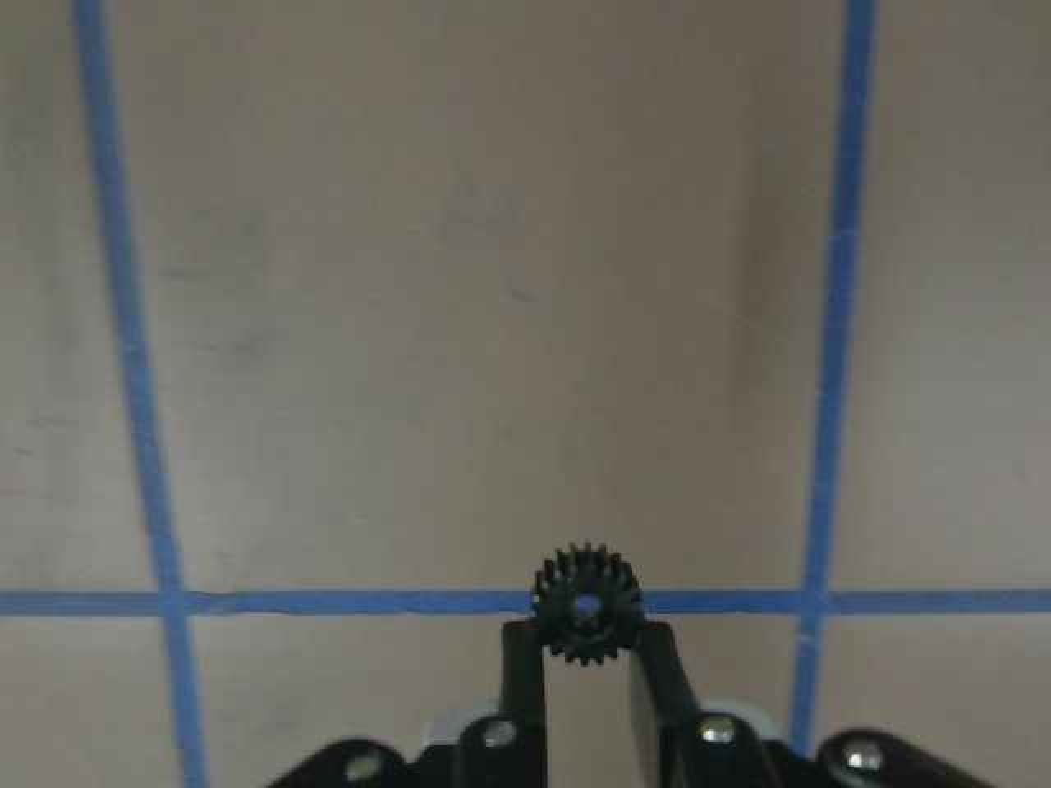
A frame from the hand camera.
Question: The small black toothed bearing gear — how wide is it in reality in millimeters?
Answer: 21 mm

Question: How far does the small black toothed bearing gear lie from the point of view of this shot in millimeters?
Answer: 148 mm

